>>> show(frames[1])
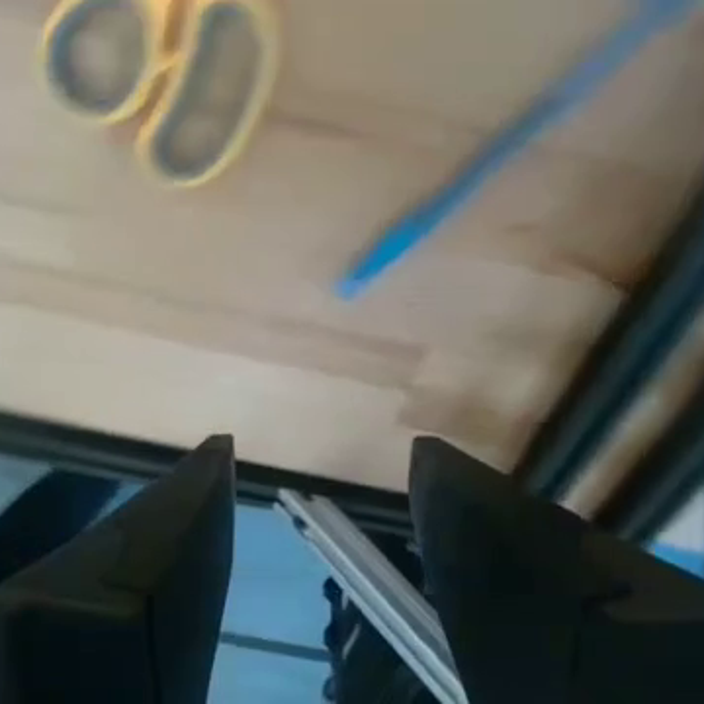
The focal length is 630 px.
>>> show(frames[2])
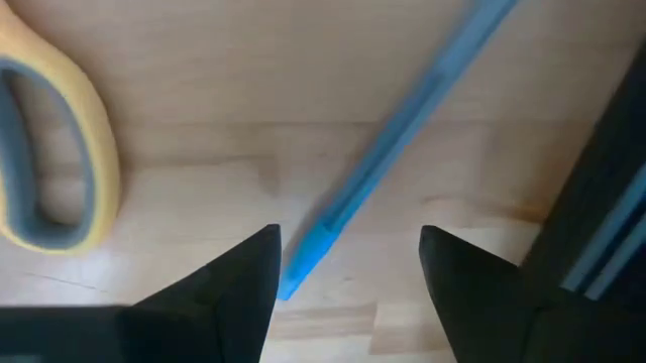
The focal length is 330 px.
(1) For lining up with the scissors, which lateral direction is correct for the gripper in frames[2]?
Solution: left
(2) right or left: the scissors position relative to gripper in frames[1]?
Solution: left
